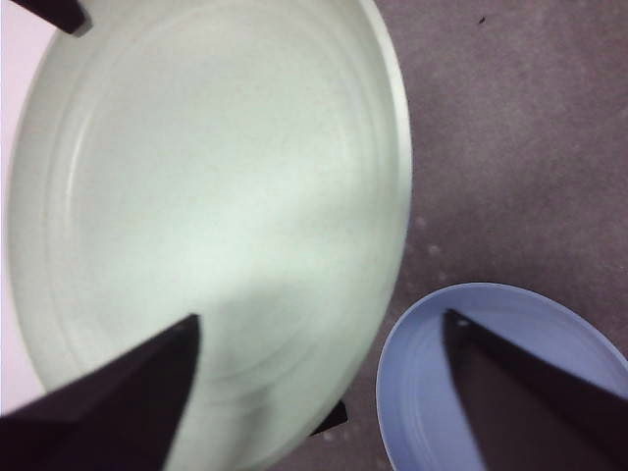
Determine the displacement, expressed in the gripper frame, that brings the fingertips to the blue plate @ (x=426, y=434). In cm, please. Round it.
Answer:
That's 8 centimeters to the right, 21 centimeters down and 17 centimeters forward.
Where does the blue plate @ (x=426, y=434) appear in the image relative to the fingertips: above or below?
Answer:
The blue plate @ (x=426, y=434) appears below the fingertips in the image.
